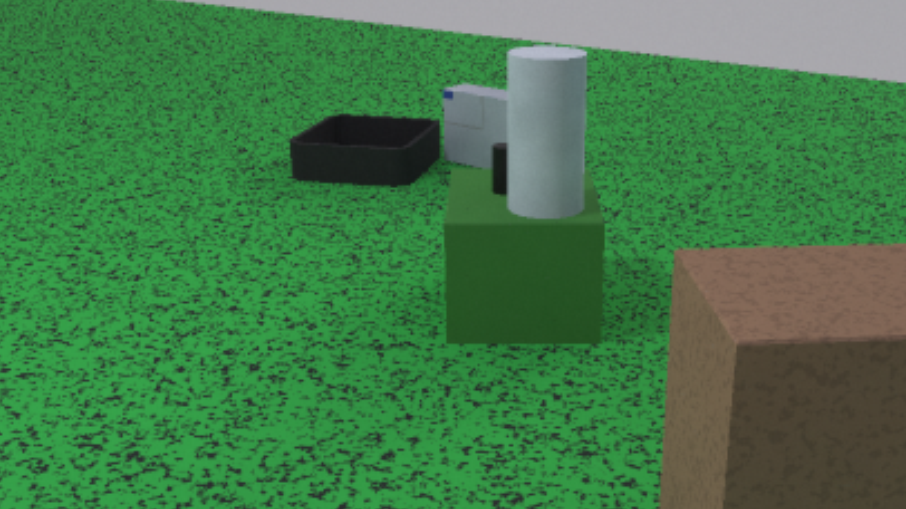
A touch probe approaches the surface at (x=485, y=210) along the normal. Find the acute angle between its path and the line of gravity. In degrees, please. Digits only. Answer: 0
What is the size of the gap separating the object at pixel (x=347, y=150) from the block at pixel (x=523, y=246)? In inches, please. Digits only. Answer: 6.3
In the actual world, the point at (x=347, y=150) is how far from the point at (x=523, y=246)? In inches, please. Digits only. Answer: 10.5
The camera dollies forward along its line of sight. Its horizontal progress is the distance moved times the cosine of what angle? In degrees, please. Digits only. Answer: 19
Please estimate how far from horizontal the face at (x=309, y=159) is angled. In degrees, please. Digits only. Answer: 90
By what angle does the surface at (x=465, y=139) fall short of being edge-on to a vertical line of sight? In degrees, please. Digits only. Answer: 0
